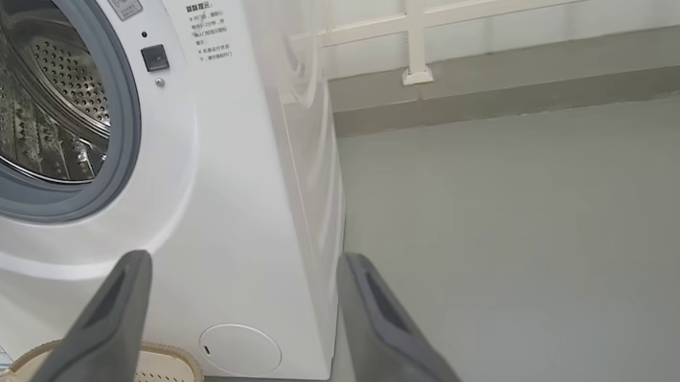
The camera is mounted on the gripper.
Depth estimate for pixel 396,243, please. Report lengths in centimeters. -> 88.6cm.
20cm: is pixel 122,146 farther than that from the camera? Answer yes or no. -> Yes.
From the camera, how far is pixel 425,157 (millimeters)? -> 1140mm.
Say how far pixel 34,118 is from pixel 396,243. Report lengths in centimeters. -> 68.2cm.
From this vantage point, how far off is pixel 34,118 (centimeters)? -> 74.2cm.
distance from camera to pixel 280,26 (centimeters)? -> 49.1cm.
